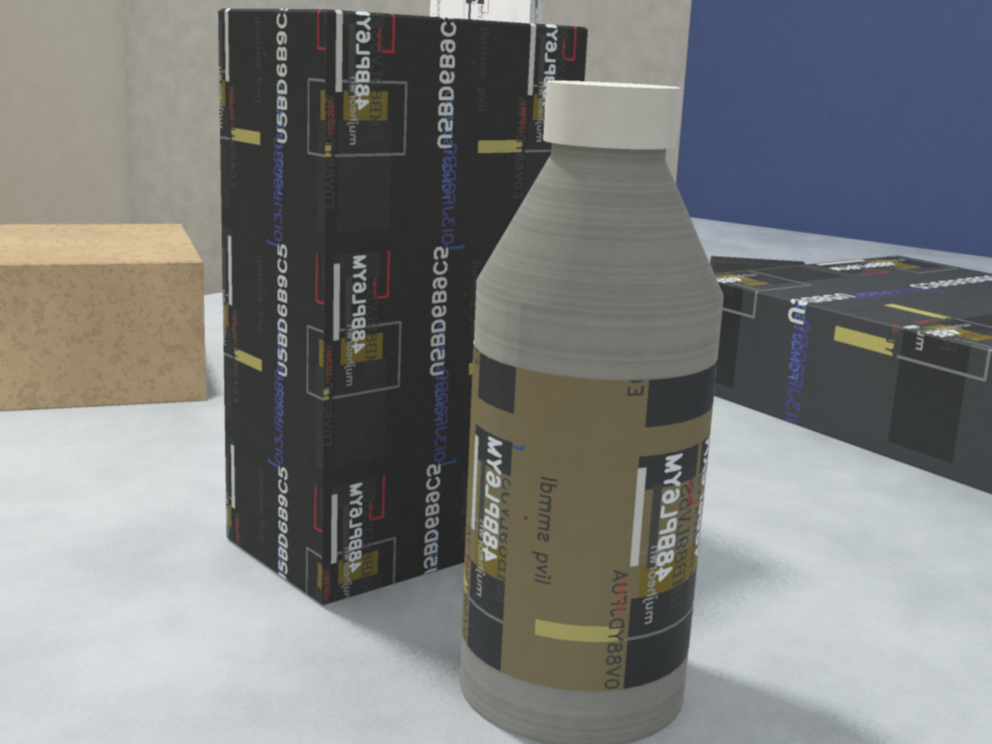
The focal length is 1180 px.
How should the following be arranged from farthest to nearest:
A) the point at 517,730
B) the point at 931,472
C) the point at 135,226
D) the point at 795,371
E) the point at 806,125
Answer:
the point at 806,125 → the point at 135,226 → the point at 795,371 → the point at 931,472 → the point at 517,730

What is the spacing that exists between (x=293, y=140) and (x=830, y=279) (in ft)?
1.123

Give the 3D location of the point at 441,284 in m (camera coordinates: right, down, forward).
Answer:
(-0.016, -0.025, 0.340)

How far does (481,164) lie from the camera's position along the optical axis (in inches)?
13.36

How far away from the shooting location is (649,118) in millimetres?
253

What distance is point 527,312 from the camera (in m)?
0.255

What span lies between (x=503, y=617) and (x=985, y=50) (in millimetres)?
916

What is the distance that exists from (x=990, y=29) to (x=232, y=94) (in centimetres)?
86.5

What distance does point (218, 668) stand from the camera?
304 mm

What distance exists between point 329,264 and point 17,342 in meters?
0.238

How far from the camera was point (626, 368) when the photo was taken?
25.2 cm

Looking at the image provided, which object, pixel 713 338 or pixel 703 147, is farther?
pixel 703 147

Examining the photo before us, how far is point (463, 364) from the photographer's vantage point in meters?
0.352

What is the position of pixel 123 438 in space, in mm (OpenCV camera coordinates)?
(-150, 27, 473)

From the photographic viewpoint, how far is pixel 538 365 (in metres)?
0.256

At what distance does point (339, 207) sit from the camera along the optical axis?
0.312 m

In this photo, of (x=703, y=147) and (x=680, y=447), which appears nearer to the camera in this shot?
(x=680, y=447)
